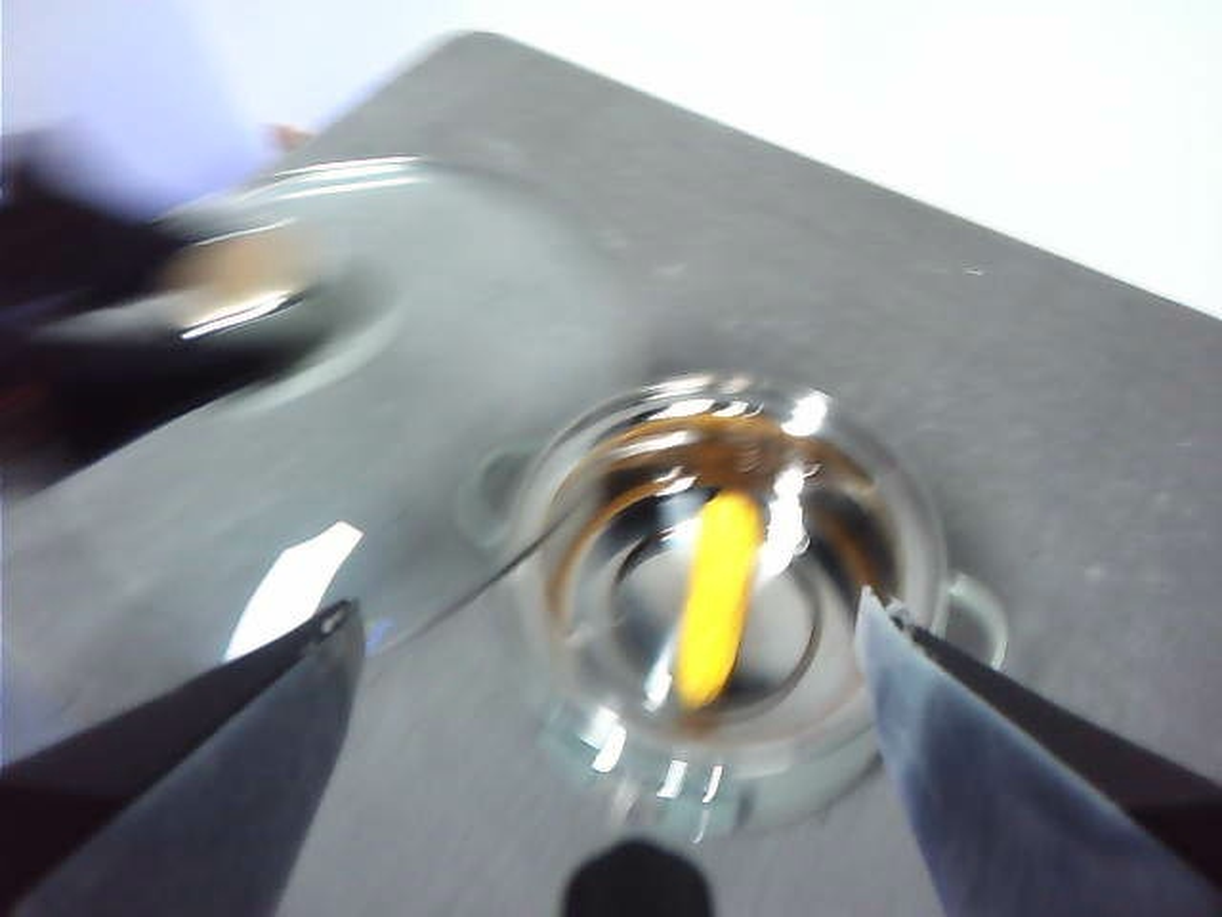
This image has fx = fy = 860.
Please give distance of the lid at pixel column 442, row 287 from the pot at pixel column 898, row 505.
468mm

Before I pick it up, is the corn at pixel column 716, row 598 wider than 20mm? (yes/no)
yes

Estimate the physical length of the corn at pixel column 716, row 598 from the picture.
138mm

